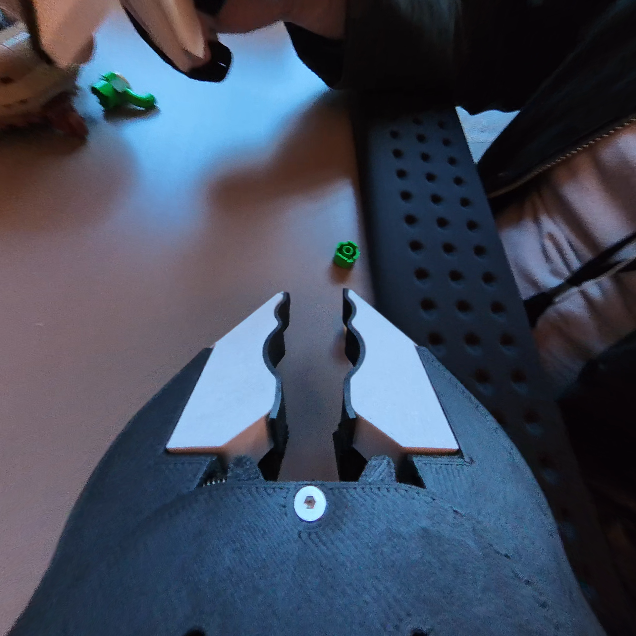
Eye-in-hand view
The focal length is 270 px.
Tell me the distance from the viewpoint to the spot at pixel <380, 443>. Give it in mm.
=> 66mm.
depth from camera for the spot at pixel <278, 627>
Give it in mm.
=> 38mm.
is the spot at pixel <386, 145> behind the spot at pixel <499, 290> depth-wise
Return a boolean.
=> True
What is the distance between the camera and the spot at pixel <306, 436>? Give it in mm.
=> 143mm.
